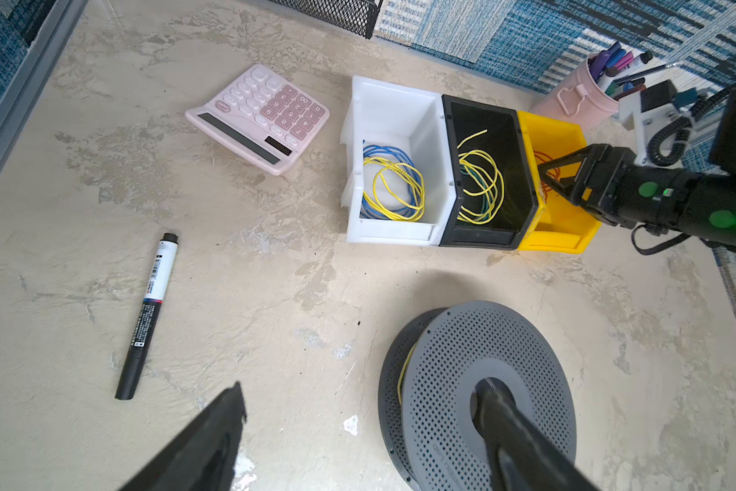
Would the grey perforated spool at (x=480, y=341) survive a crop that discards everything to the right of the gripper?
no
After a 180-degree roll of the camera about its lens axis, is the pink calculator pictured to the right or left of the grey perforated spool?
right
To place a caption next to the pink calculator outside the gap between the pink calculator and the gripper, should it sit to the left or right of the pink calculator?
left
